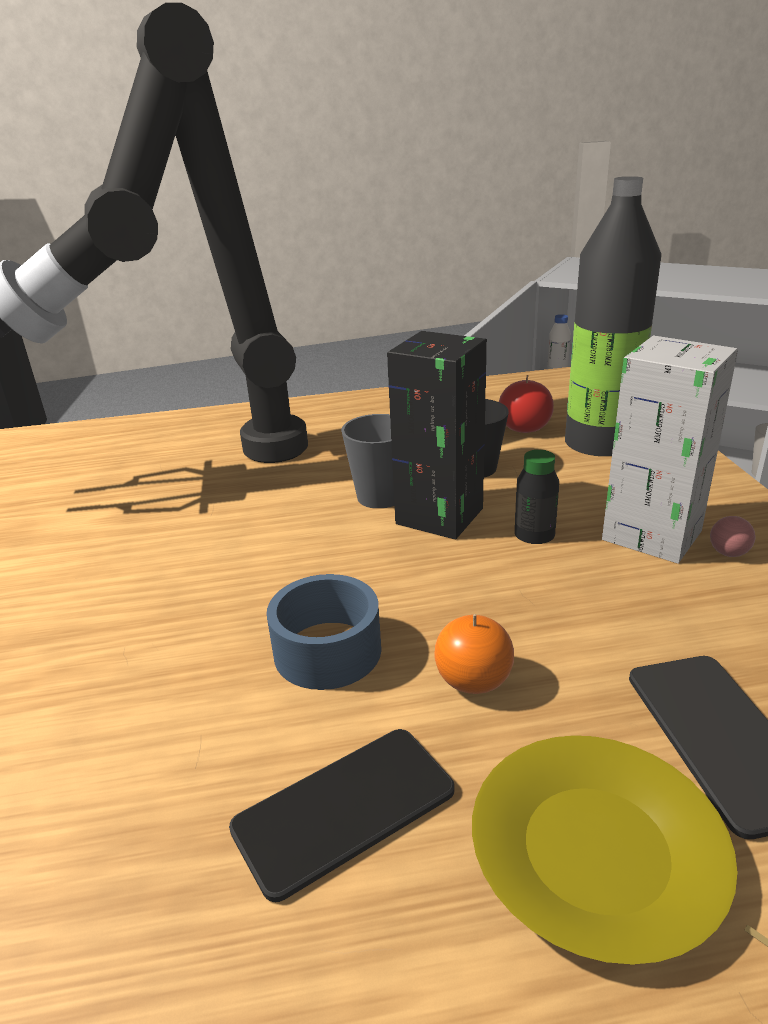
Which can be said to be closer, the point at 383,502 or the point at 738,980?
the point at 738,980

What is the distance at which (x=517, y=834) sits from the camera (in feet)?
1.549

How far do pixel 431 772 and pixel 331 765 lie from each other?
7.0cm

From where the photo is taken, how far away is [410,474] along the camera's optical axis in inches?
30.18

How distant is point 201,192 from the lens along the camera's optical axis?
0.794m

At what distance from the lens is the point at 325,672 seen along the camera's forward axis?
591mm

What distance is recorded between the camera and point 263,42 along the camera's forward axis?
3440 mm

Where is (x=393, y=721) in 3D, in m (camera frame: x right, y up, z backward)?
(0.007, -0.159, -0.567)

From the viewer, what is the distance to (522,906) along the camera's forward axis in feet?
1.389

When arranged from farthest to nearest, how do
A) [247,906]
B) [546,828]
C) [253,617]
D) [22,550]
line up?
[22,550]
[253,617]
[546,828]
[247,906]

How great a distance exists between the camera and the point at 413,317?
429.0 centimetres

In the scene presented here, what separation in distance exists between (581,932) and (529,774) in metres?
0.108

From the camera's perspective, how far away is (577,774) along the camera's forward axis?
50.7 cm

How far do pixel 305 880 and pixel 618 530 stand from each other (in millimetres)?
456

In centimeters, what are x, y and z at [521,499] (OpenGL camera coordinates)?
(13.8, 1.3, -74.8)

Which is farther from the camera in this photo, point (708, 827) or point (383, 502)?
point (383, 502)

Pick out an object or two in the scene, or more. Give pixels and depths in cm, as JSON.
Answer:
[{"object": "phone", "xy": [713, 736], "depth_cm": 53.0}]

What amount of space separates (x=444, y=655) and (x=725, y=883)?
229mm
